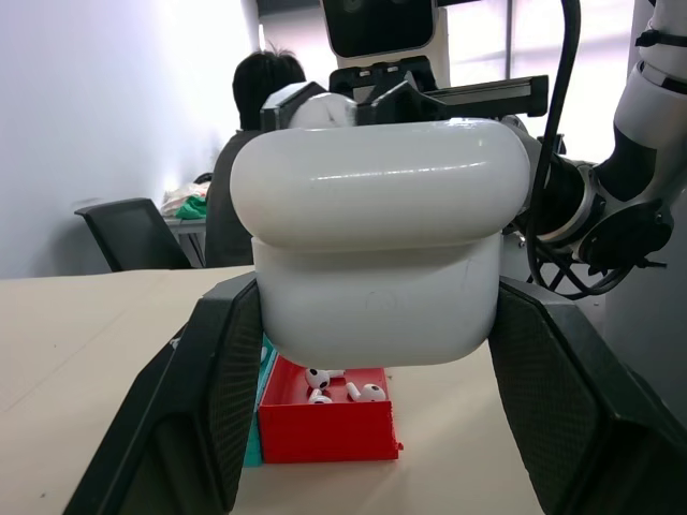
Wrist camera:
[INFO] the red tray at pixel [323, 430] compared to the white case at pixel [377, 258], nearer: white case
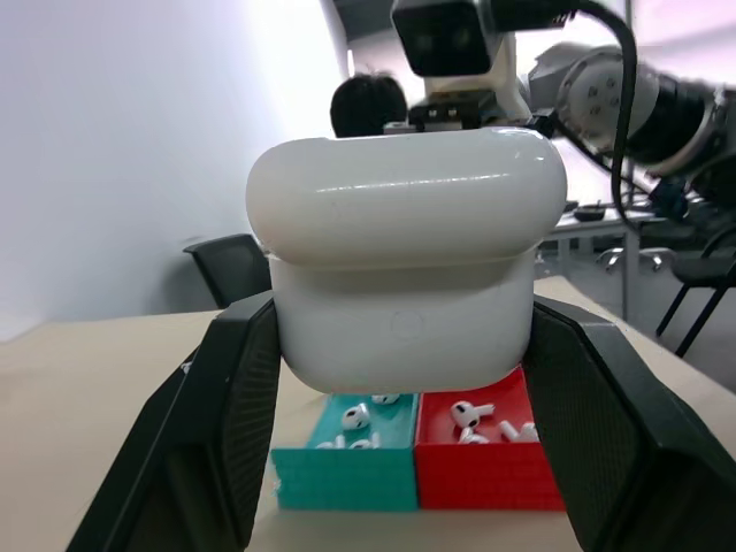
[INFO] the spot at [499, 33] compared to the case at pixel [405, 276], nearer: case at pixel [405, 276]
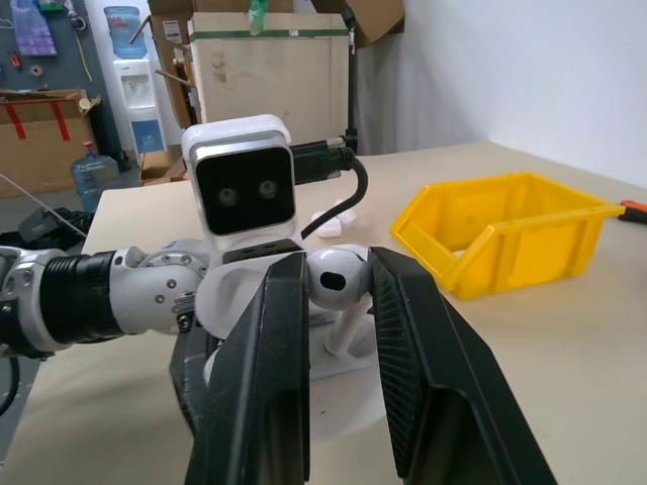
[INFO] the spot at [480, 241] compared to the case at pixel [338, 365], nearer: case at pixel [338, 365]
